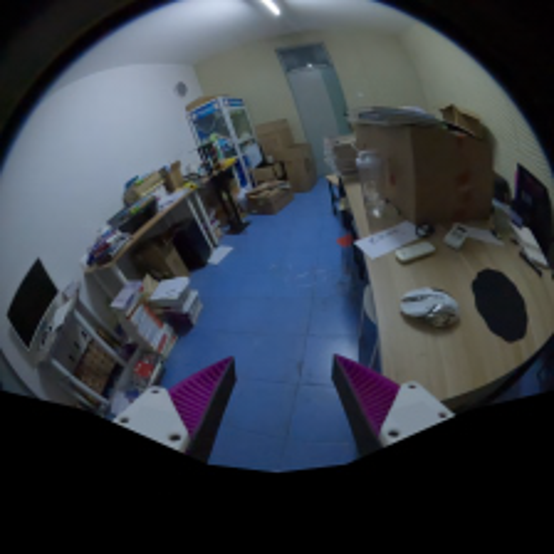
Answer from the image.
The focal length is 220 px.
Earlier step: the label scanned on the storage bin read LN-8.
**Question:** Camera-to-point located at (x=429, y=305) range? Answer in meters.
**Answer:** 0.31 m

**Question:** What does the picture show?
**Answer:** A fisheye view from a gripper of a cluttered room with a blue floor, a wooden desk holding a large cardboard box, and shelves and boxes along the walls.

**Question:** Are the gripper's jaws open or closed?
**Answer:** Open

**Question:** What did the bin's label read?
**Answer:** LN-8

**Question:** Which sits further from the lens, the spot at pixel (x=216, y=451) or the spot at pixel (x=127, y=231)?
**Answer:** the spot at pixel (x=127, y=231)

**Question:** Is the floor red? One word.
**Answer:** No

